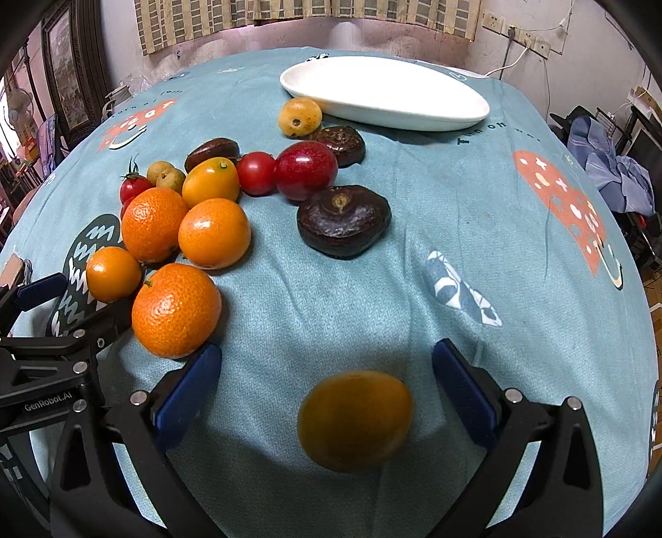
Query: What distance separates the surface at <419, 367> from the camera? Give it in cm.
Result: The surface at <419, 367> sits about 10.1 cm away.
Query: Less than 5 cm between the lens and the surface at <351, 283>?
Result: no
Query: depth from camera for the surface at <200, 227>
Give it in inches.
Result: Its depth is about 4.5 in.
